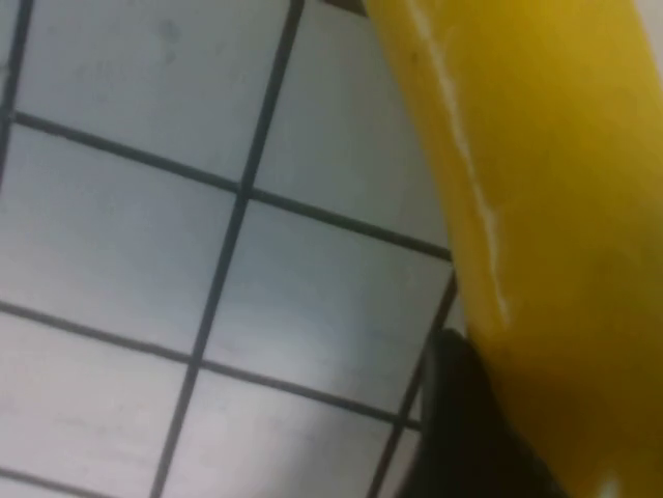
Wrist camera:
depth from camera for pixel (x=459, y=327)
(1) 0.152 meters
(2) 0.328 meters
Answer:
1
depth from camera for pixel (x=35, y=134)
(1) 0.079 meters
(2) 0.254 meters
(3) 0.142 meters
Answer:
3
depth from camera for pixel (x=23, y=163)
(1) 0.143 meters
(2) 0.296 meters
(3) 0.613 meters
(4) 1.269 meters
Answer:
1
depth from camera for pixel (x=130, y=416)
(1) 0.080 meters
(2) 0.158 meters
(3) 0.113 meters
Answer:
2
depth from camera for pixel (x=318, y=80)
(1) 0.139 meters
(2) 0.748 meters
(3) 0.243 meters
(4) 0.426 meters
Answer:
1
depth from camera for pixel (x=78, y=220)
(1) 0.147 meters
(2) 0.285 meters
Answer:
1
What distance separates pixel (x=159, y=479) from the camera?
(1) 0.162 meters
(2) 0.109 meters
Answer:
1
